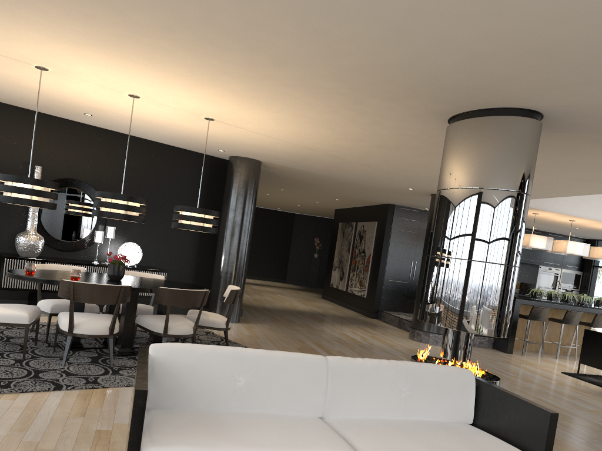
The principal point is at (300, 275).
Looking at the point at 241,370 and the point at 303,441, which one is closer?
the point at 303,441

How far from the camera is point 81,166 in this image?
7523mm

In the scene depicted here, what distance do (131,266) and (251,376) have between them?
5594 mm

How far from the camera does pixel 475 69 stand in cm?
347

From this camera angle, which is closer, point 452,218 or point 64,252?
point 452,218

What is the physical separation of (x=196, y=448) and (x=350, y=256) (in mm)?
12089

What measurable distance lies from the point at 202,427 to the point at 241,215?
6381 mm

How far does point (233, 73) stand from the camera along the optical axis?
4294mm

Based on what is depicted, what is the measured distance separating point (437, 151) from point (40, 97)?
15.6 feet

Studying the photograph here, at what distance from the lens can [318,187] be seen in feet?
35.9

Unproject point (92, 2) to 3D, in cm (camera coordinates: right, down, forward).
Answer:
(-132, -173, 329)

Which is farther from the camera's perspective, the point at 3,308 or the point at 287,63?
the point at 3,308

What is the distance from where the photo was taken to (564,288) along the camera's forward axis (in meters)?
13.7

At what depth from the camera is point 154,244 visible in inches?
329

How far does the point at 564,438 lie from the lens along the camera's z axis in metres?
4.75

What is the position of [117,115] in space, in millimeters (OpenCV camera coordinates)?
(-2330, -2036, 6604)

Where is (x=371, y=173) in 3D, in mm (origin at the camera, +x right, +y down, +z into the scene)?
(1121, -1624, 8284)

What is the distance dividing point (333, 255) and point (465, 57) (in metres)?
12.1

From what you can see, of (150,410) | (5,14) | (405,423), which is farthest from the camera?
(5,14)

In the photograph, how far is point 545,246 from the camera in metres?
10.0

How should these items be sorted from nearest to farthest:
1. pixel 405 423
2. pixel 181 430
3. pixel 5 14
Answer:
1. pixel 181 430
2. pixel 405 423
3. pixel 5 14

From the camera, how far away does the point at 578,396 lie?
6.75 m

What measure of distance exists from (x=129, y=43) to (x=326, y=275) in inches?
475
